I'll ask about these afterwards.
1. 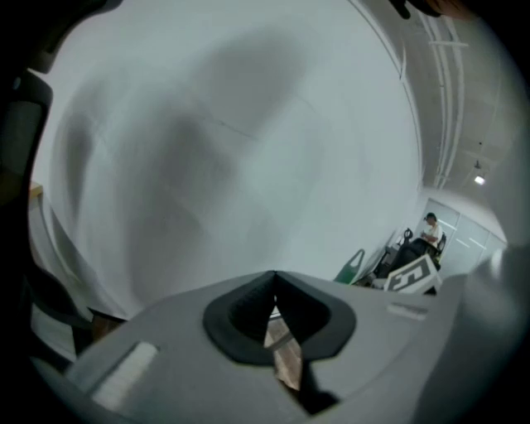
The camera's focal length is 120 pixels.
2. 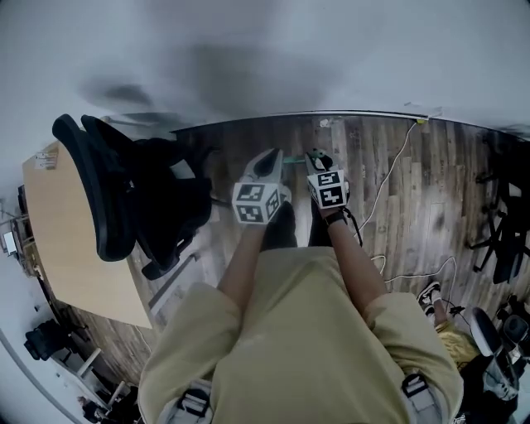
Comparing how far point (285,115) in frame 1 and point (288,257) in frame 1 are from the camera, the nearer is point (285,115) in frame 1.
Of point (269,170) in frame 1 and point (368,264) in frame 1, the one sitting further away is point (368,264) in frame 1.
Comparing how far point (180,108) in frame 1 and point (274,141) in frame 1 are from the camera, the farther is point (274,141) in frame 1.
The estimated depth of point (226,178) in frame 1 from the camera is 12 inches.
